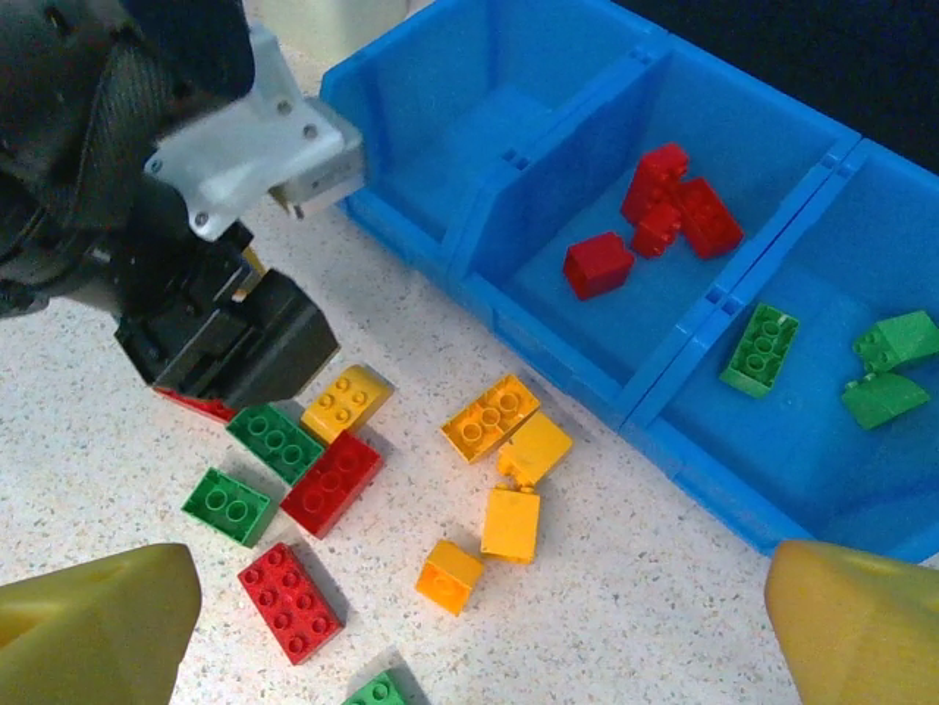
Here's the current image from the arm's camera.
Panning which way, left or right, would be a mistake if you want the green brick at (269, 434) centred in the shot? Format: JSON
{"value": "right"}

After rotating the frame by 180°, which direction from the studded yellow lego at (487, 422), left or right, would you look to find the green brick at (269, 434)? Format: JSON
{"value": "right"}

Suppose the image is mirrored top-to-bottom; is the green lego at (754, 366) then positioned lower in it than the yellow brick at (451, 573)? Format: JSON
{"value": "yes"}

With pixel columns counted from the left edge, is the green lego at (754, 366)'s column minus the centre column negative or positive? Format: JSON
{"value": "positive"}

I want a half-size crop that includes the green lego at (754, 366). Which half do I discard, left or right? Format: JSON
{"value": "left"}

